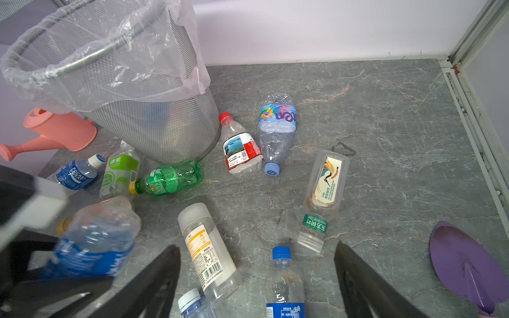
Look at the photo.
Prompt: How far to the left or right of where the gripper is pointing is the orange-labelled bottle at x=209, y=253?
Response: Something like 77 mm left.

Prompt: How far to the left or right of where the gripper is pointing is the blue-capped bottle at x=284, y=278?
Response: Something like 42 mm right.

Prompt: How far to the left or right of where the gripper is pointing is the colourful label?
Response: Something like 45 mm right.

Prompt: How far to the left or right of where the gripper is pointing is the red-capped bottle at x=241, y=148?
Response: Something like 36 mm left.

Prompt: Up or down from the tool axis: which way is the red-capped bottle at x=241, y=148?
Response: It's down in the gripper's frame.

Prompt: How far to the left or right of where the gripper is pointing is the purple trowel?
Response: Something like 302 mm right.

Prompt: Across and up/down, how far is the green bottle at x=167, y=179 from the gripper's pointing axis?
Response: Move 189 mm left and 125 mm down.

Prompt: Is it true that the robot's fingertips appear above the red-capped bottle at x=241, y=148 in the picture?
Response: No.

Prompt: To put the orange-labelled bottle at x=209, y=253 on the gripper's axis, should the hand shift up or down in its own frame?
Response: Move down.

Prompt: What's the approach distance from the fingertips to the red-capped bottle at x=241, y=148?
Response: Approx. 304 mm.

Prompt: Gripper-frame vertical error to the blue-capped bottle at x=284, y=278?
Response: It's 190 mm down.

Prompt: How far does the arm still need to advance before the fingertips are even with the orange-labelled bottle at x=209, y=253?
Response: Around 131 mm forward.

